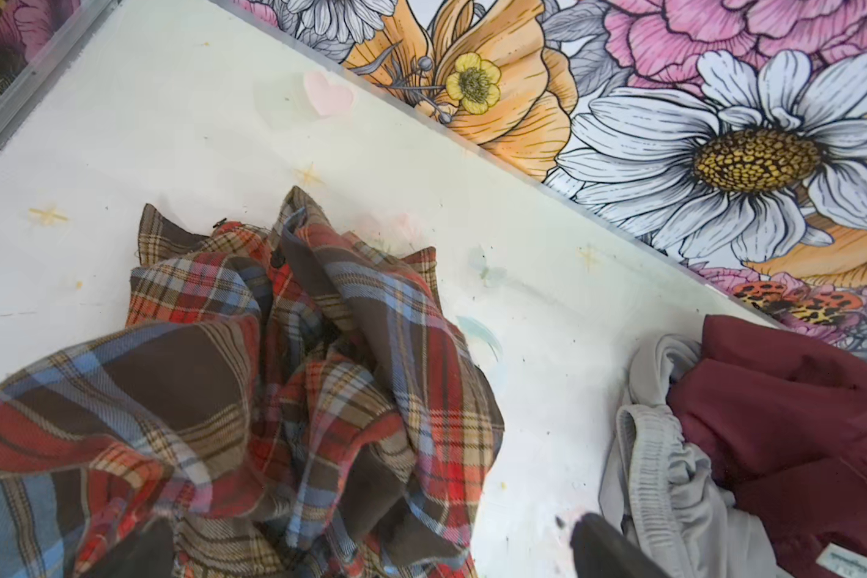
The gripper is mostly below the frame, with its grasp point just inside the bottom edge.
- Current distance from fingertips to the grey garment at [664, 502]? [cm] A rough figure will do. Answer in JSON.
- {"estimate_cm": 38}
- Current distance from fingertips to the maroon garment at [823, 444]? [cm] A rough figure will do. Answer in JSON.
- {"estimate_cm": 43}
